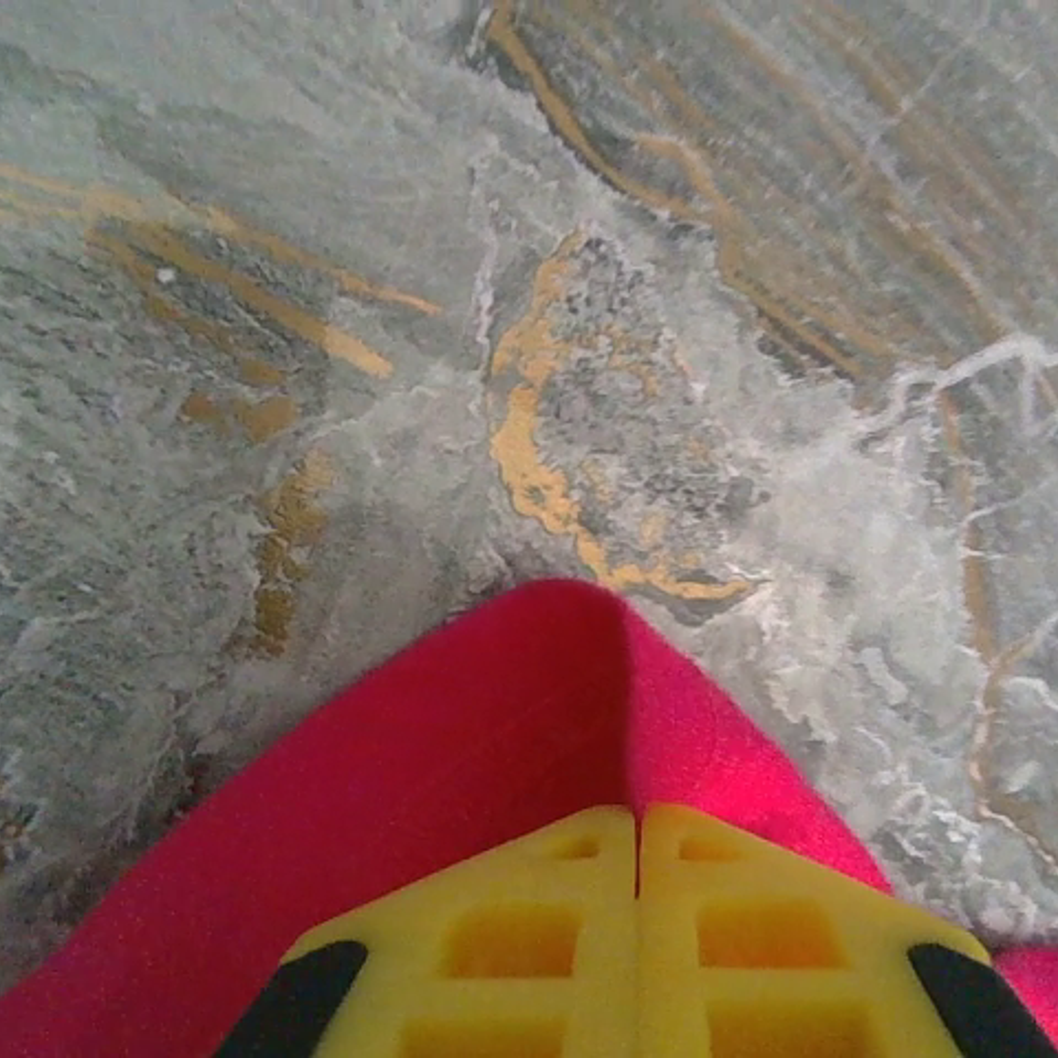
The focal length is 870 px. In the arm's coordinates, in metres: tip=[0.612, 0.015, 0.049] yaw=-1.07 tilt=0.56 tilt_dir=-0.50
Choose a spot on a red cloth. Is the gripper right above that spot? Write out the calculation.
Red cloth: pixel (459, 750)
Going straight down, the gripper lands at: (587, 807)
Error right in the picture ≈ -0.014 m
Error up in the picture ≈ 0.009 m
Picture right, in the arm's axes = (cos(yaw), sin(yaw)) = (cos(-1.07), sin(-1.07)) = (0.480, -0.877)
Picture up, in the arm's axes = (-sin(yaw), cos(yaw)) = (0.877, 0.480)
Move = error right * picture right + error up * picture up = -0.014 * (0.480, -0.877) + 0.009 * (0.877, 0.480) = (0.001, 0.017) m
Target = tip + move = (0.612, 0.015) + (0.001, 0.017) = (0.613, 0.032) m
Distance to move = sqrt(0.001^2 + 0.017^2) = 0.017 m
Lined up (within 0.02 m)? 0.017 < 0.02, so yes
